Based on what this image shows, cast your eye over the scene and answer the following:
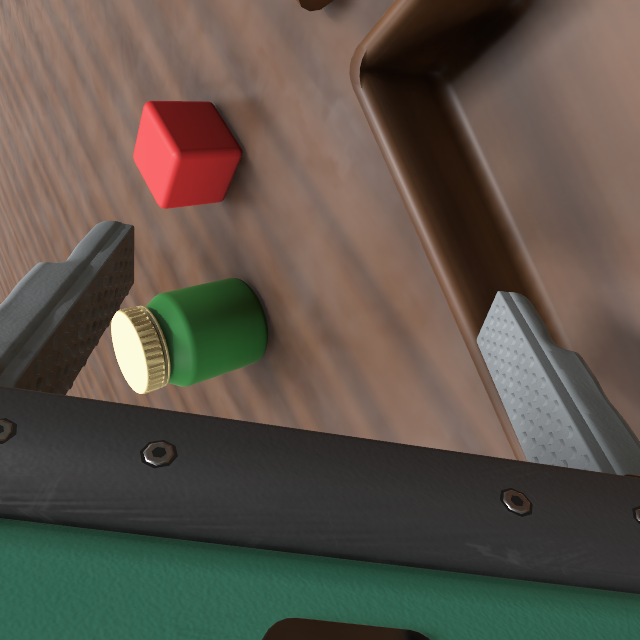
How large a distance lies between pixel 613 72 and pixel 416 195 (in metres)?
0.071

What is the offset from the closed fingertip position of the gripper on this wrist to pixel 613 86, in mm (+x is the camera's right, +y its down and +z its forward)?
(94, -63, 3)

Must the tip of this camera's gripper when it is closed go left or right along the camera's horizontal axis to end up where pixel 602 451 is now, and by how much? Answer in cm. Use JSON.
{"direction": "right", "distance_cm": 6.0}

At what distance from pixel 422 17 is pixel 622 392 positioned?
0.483 feet

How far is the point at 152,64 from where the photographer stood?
16.13 inches

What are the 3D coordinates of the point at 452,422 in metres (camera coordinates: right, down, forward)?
(0.066, 0.051, 0.264)

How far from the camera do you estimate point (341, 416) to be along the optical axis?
0.333 meters

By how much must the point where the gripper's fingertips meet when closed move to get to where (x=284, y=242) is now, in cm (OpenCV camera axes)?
(-2.1, -3.9, 17.0)

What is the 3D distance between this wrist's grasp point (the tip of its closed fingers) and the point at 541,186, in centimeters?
9.5

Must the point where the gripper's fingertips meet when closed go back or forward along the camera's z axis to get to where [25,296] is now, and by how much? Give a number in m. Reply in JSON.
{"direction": "back", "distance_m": 0.051}

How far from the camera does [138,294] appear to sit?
0.552 meters

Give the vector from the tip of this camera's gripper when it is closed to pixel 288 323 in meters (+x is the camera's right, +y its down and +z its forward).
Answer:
(-0.020, 0.013, 0.189)

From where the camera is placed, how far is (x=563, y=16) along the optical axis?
0.173 meters

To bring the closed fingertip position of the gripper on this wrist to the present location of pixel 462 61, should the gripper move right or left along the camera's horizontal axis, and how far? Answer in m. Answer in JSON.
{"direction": "right", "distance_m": 0.056}

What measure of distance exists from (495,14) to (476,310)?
0.106m

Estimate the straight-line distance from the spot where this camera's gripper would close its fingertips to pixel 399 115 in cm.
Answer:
7.8

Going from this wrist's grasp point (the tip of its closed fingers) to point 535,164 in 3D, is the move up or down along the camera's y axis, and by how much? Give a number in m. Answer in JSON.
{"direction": "up", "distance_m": 0.046}

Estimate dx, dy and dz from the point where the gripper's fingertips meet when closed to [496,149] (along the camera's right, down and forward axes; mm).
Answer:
(69, -55, 38)

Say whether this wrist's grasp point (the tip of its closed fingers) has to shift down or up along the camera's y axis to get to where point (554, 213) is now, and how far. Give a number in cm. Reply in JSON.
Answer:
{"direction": "up", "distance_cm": 2.8}

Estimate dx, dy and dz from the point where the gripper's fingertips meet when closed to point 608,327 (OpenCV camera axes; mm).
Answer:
(103, 13, 22)
